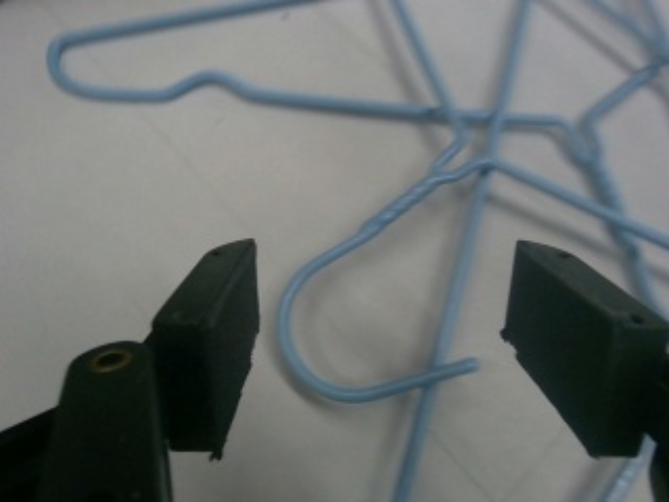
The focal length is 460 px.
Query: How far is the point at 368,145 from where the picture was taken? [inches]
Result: 7.1 inches.
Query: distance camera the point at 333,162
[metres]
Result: 0.179 metres, roughly.
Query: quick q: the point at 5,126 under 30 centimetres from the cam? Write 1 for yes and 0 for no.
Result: 1
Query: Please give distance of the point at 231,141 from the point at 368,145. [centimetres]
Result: Straight line: 5.5 centimetres.
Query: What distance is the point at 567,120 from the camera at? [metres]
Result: Roughly 0.188 metres from the viewpoint.
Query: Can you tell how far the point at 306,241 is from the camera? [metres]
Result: Roughly 0.167 metres from the viewpoint.
